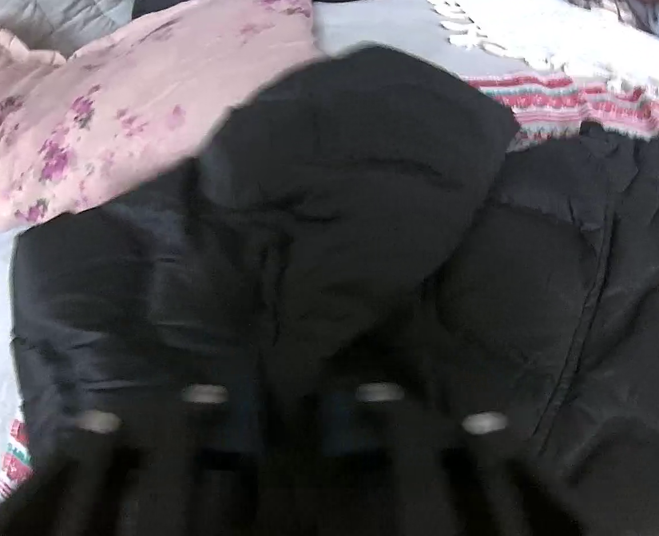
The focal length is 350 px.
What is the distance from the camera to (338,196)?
5.27 inches

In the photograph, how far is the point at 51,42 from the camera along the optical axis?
394mm

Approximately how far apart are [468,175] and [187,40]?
25.0cm

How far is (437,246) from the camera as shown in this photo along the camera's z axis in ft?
0.399

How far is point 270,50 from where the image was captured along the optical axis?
22.3 centimetres

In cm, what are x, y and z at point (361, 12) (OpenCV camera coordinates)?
(4.7, -29.9, 33.4)

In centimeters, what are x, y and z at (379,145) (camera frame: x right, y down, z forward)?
(2.2, -5.0, 13.9)

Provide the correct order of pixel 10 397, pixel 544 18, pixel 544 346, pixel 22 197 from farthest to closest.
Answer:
1. pixel 544 18
2. pixel 22 197
3. pixel 10 397
4. pixel 544 346

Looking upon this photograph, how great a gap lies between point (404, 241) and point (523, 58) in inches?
9.63

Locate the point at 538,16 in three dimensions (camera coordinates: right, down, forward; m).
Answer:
(0.267, -0.291, 0.286)

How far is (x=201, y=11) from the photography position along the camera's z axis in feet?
0.849

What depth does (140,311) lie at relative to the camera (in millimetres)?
120

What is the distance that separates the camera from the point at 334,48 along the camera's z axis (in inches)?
11.04

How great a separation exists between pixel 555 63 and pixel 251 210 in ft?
0.956

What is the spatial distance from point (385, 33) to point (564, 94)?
0.601 ft

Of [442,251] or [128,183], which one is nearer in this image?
[442,251]

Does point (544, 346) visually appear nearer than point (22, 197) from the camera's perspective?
Yes

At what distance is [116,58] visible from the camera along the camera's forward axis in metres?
0.230

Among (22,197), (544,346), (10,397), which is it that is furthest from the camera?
(22,197)

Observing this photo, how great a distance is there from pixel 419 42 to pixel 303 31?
4.25 inches

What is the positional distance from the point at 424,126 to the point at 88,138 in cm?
22.9

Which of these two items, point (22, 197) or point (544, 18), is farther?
point (544, 18)

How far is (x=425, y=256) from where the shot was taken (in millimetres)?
121
